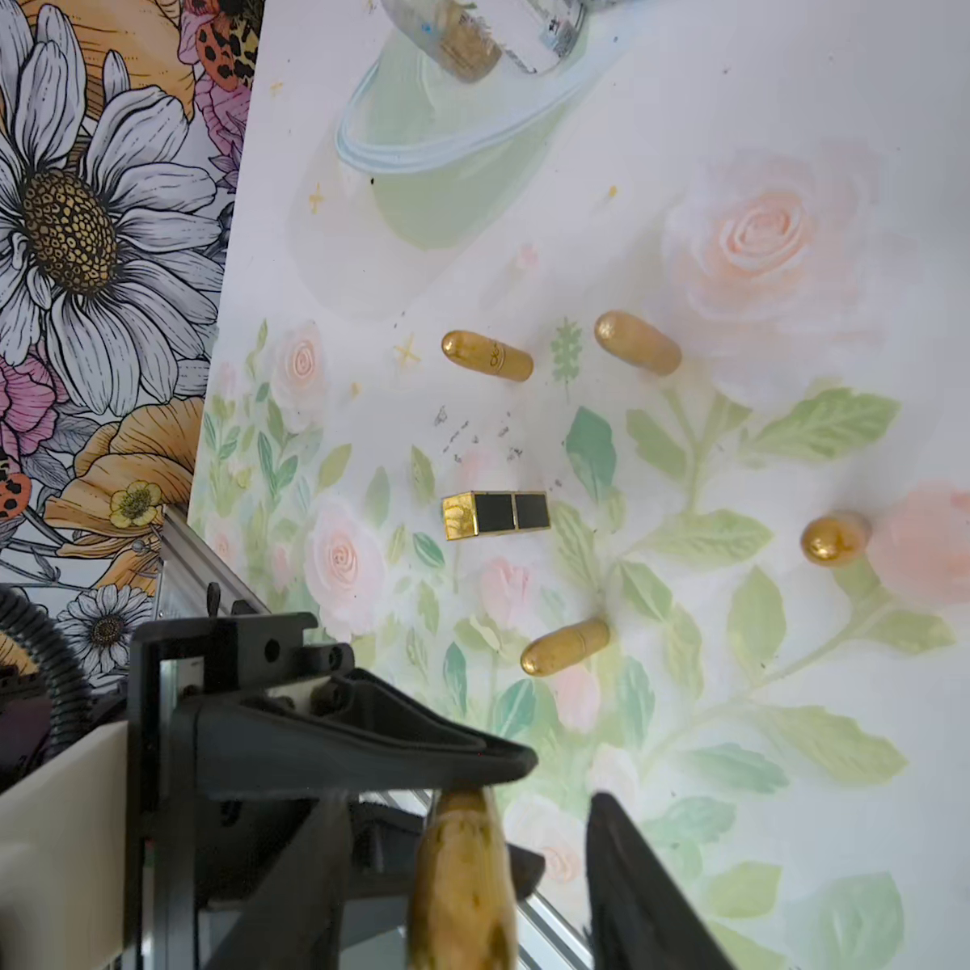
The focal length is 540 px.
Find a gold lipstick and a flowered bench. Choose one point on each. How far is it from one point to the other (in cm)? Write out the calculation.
Gold lipstick: at (463, 875), depth ≈ 9.9 cm
Flowered bench: at (963, 252), depth ≈ 22.1 cm
Difference in the image plane ≈ 25.8 cm
Depth difference = 22.1 - 9.9 = 12.2 cm
Total distance = √(difference in the image plane² + depth difference²) = √(25.8² + 12.2²) = 28.5 cm
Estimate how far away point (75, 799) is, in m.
0.120
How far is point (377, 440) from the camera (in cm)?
45.0
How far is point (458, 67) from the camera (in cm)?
36.2
